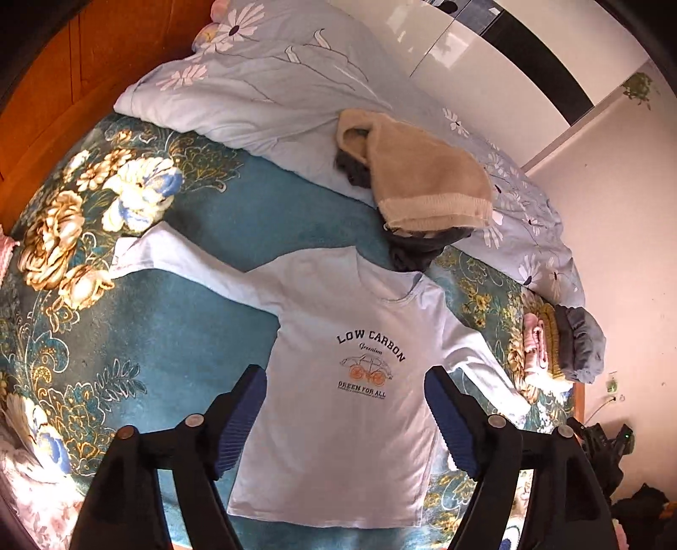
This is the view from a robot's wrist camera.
What's the range from the camera to the surface at (286,265)?
The camera is 41.9 cm from the surface at (286,265).
i need the depth for the bed at (203,305)
I'd estimate 35.6 cm.
Compare the depth of the surface at (179,363) and the surface at (385,178). Which is farther?
The surface at (385,178) is further.
Distance of the surface at (170,406) from the lens?
It's roughly 27.9 cm from the lens.
Give me the range from the camera to the surface at (197,249).
The camera is 35.8 cm from the surface at (197,249).
i need the depth for the surface at (206,275)
Roughly 35.4 cm from the viewpoint.
If I'm looking through this camera, how far away is the surface at (510,397)?
Close to 50.3 cm.
